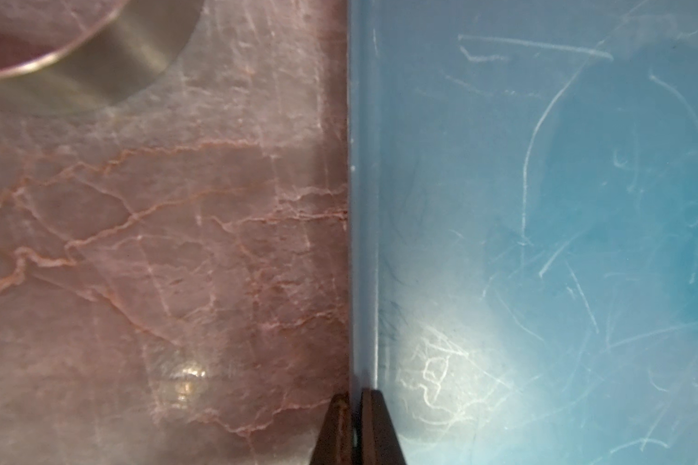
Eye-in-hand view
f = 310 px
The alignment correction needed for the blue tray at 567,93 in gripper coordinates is 63 mm to the right and 80 mm up.
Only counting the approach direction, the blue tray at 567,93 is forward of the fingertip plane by 38 mm.
